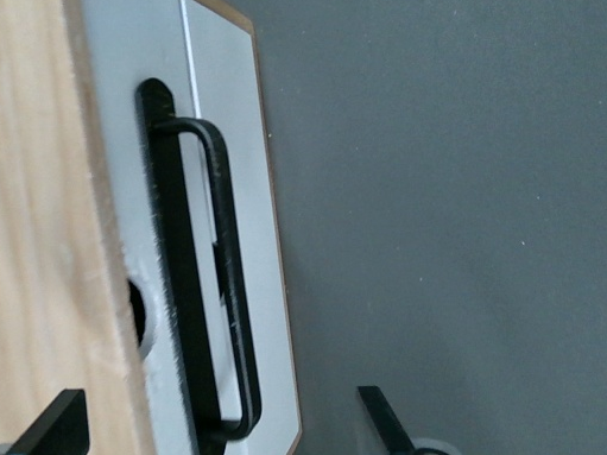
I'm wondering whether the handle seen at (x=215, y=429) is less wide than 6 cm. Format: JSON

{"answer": true}

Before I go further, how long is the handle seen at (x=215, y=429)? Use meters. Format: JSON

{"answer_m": 0.171}

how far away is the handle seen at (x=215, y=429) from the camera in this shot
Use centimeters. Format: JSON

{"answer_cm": 25.2}

